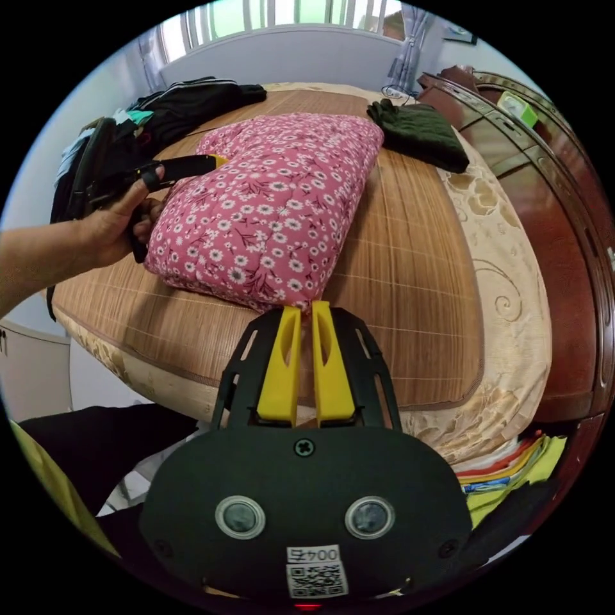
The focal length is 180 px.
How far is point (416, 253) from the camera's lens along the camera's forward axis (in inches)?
9.84

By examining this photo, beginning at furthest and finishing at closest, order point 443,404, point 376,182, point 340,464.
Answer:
point 376,182
point 443,404
point 340,464

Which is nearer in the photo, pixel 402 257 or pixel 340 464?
pixel 340 464

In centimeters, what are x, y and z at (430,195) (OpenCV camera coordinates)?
(25.9, -24.9, 28.4)

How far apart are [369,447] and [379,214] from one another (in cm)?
32.1

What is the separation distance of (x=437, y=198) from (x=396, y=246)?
19.9 cm

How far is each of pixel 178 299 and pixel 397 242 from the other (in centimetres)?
34.0

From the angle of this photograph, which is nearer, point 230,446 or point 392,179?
point 230,446

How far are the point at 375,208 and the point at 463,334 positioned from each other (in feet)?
0.831

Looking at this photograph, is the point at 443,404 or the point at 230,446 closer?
the point at 230,446

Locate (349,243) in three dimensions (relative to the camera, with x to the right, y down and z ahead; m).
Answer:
(0.060, -0.101, 0.250)

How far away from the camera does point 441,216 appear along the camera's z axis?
10.59 inches

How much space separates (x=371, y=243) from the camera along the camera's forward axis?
0.832 ft

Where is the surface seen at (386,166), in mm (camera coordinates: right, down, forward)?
(175, -327, 304)

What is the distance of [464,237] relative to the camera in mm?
256

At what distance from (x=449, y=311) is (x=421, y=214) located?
188 mm

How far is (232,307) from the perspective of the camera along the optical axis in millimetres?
205

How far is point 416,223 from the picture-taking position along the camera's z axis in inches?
10.41

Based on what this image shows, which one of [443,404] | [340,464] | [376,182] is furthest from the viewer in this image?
[376,182]

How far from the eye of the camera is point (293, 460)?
0.042 m

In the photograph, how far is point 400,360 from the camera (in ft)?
0.699

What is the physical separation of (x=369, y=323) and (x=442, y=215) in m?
0.284

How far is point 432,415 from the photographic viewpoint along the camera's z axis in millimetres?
182
